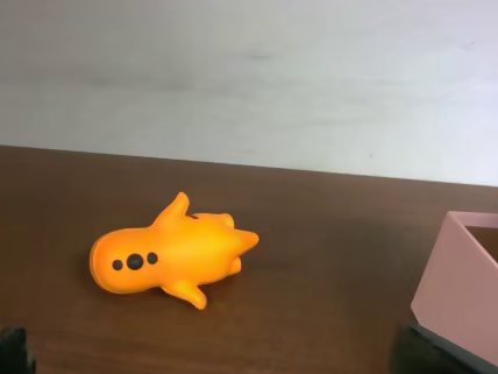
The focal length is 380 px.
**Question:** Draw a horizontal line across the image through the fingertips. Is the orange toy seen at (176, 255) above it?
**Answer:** Yes.

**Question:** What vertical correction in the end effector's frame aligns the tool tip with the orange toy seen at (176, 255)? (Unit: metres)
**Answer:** It's 0.104 m down.

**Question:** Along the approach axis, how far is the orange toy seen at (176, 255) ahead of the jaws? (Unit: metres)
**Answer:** Roughly 0.202 m.

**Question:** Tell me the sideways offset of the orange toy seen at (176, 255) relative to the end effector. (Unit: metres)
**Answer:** It comes to 0.033 m left.

